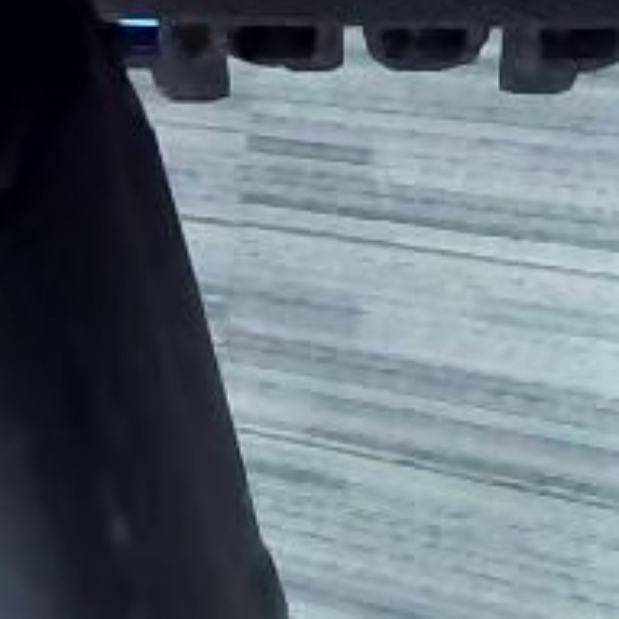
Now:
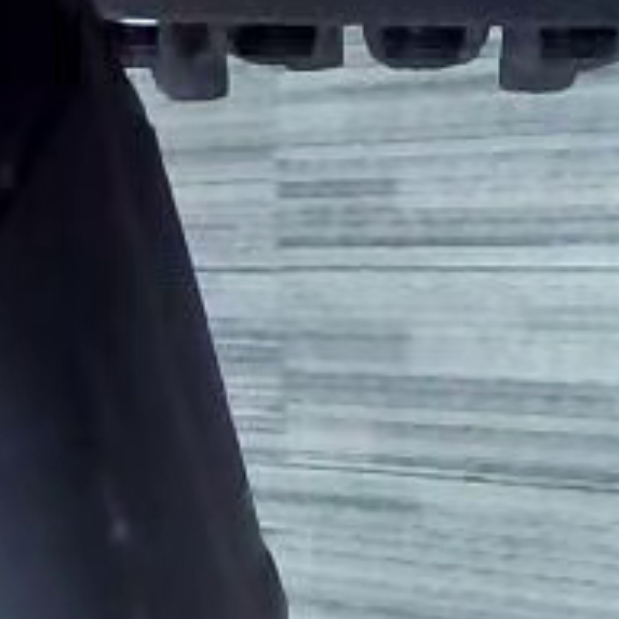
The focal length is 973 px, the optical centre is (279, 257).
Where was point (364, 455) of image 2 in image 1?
[296, 425]
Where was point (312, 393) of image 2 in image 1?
[253, 355]
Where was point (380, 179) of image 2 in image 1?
[357, 148]
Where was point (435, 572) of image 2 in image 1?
[352, 553]
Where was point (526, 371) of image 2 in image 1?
[475, 361]
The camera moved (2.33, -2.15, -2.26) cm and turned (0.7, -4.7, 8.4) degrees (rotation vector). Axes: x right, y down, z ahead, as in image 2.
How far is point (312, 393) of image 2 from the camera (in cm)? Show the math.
Same point in image 1: (253, 355)
Lens distortion: small
Corrected for the turn = (253, 355) rotated by (-0.7, 4.7, -8.4) degrees = (348, 364)
Disparity in x = 348 - 312 = 36 px
Pixels from centre = 348 - 279 = 69 px
Depth = (focal length * move right - pixels from centre * move ahead) / disparity = (973 * 2.33 - 69 * (-2.26)) / 36 = (2267.09 - (-155.94)) / 36 = 2423.03 / 36 = 67.3 cm
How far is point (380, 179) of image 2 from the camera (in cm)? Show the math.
Same point in image 1: (357, 148)
Lens distortion: small
Corrected for the turn = (357, 148) rotated by (-0.7, 4.7, -8.4) degrees = (421, 143)
Disparity in x = 421 - 380 = 41 px
Pixels from centre = 421 - 279 = 142 px
Depth = (focal length * move right - pixels from centre * move ahead) / disparity = (973 * 2.33 - 142 * (-2.26)) / 41 = (2267.09 - (-320.92)) / 41 = 2588.01 / 41 = 63.1 cm
